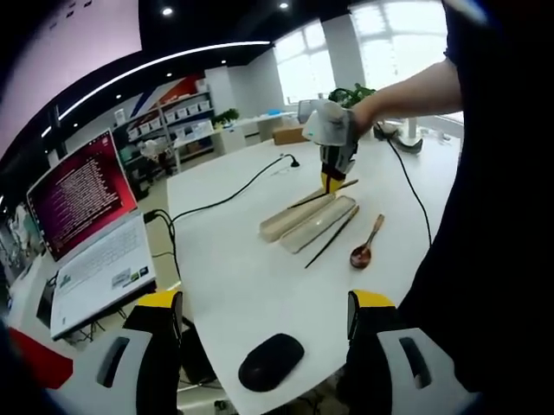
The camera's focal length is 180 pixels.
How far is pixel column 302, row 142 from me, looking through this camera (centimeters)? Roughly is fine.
Somewhere near 109 cm.
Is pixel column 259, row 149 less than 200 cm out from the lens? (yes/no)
yes
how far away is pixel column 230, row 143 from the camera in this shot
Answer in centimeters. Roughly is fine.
Close to 290 cm.
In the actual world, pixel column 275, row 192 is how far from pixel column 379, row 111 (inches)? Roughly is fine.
About 16 in, straight-line.
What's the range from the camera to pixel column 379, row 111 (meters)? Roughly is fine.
Its depth is about 0.25 m.
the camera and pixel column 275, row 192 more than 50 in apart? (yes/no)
no
